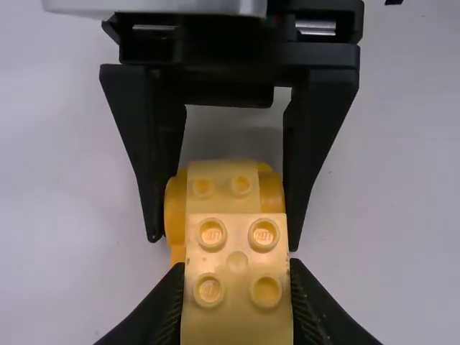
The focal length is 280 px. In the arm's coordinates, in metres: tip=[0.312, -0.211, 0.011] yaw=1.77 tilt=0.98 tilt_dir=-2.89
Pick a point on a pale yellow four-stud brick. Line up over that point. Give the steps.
Pale yellow four-stud brick: at (238, 302)
Going straight down, the gripper lands at: (237, 277)
Gap right in the picture ≈ 0.001 m
Gap up in the picture ≈ -0.008 m
Picture right, in the arm's axes = (cos(yaw), sin(yaw)) = (cos(1.77), sin(1.77)) = (-0.198, 0.980)
Picture up, in the arm's axes = (-sin(yaw), cos(yaw)) = (-0.980, -0.198)
Move = gap right × picture right + gap up × picture up = 0.001 × (-0.198, 0.980) + (-0.008) × (-0.980, -0.198) = (0.008, 0.003) m
Target = tip + move = (0.312, -0.211) + (0.008, 0.003) = (0.320, -0.208) m
Length of the move = √(0.008² + 0.003²) = 0.009 m
Already lined up (within 0.02 m)? 0.009 < 0.02, so yes
